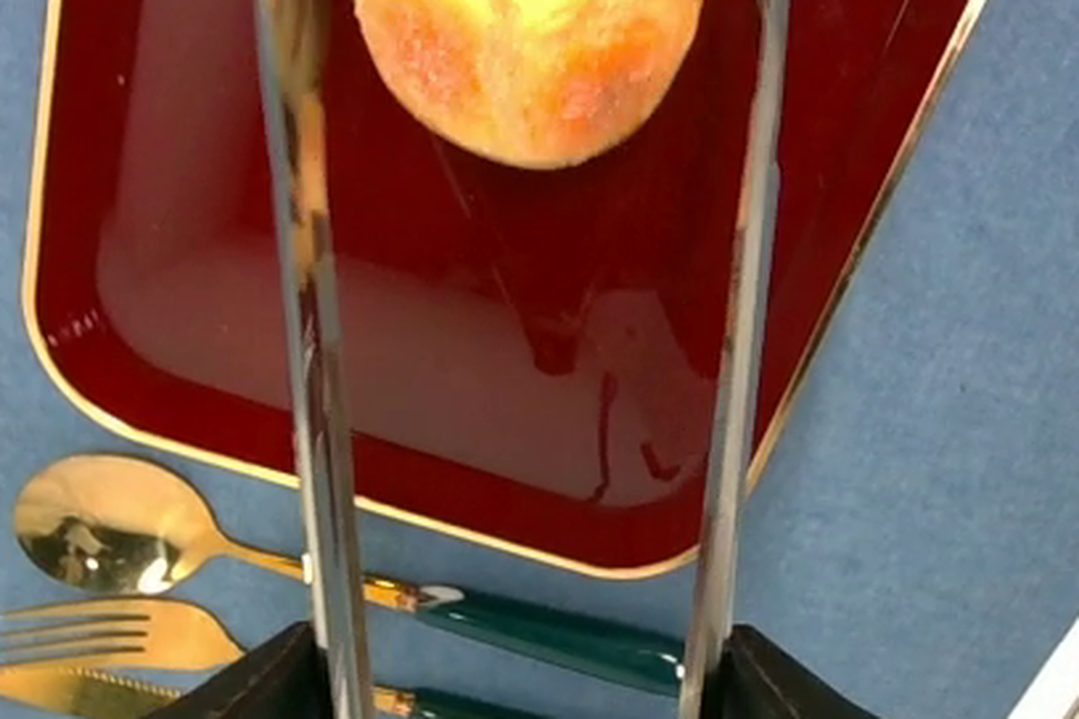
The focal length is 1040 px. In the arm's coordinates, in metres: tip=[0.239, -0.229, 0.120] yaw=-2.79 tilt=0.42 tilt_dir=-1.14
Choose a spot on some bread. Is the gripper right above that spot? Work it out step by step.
Bread: pixel (530, 11)
Going straight down, the gripper lands at: (550, 393)
Offset right in the picture ≈ -0.002 m
Offset up in the picture ≈ 0.083 m
Picture right, in the arm's axes = (cos(yaw), sin(yaw)) = (cos(-2.79), sin(-2.79)) = (-0.939, -0.344)
Picture up, in the arm's axes = (-sin(yaw), cos(yaw)) = (0.344, -0.939)
Move = offset right * picture right + offset up * picture up = -0.002 * (-0.939, -0.344) + 0.083 * (0.344, -0.939) = (0.030, -0.077) m
New position = tip + move = (0.239, -0.229) + (0.030, -0.077) = (0.269, -0.306) m
Length of the move = sqrt(0.030^2 + (-0.077)^2) = 0.083 m
Lined up (within 0.02 m)? 0.083 >= 0.02, so no
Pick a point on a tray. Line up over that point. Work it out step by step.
Tray: pixel (535, 315)
Going straight down, the gripper lands at: (550, 393)
Offset right in the picture ≈ -0.004 m
Offset up in the picture ≈ 0.019 m
Picture right, in the arm's axes = (cos(yaw), sin(yaw)) = (cos(-2.79), sin(-2.79)) = (-0.939, -0.344)
Picture up, in the arm's axes = (-sin(yaw), cos(yaw)) = (0.344, -0.939)
Move = offset right * picture right + offset up * picture up = -0.004 * (-0.939, -0.344) + 0.019 * (0.344, -0.939) = (0.010, -0.016) m
New position = tip + move = (0.239, -0.229) + (0.010, -0.016) = (0.249, -0.245) m
Length of the move = sqrt(0.010^2 + (-0.016)^2) = 0.019 m
Lined up before moving (within 0.02 m)? 0.019 < 0.02, so yes
